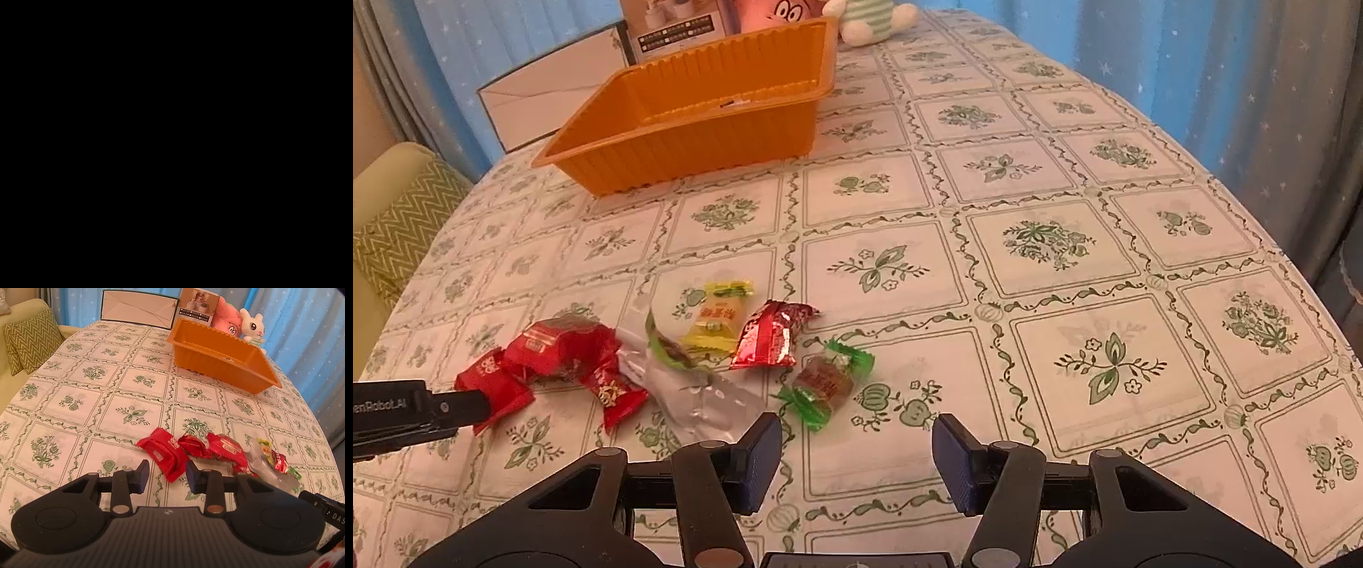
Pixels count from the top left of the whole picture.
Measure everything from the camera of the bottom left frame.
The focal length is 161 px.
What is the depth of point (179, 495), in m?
0.17
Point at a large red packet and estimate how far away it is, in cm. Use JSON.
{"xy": [166, 452], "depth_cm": 17.5}
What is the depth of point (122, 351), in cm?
34.2
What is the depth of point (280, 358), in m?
0.72
